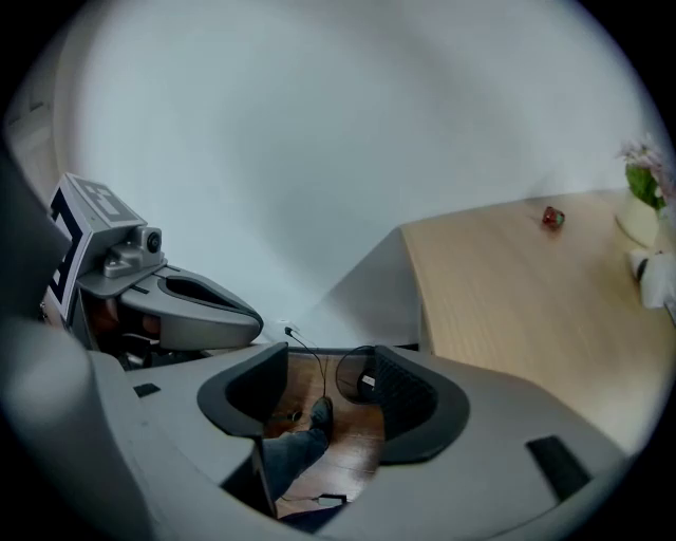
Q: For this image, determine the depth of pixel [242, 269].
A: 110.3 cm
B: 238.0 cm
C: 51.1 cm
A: C
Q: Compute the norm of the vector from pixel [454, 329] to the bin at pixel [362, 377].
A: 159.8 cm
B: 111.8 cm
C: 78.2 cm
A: C
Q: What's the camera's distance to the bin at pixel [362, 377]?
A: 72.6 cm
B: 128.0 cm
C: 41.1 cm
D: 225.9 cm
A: A
